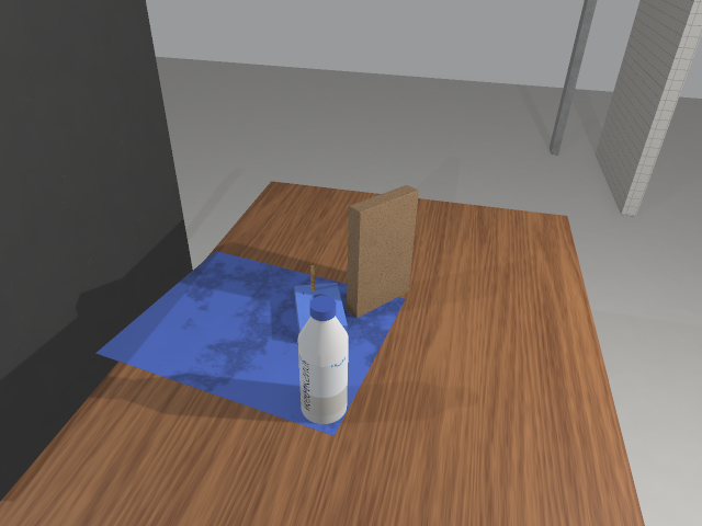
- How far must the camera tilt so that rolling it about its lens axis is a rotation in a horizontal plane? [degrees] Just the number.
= 57
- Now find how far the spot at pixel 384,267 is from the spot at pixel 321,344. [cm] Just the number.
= 25.9
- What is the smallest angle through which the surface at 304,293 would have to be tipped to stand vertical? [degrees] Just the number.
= 89
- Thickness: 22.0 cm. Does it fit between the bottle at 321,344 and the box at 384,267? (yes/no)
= No
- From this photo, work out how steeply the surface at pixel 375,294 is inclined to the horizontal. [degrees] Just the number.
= 90
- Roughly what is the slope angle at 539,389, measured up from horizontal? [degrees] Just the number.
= 0
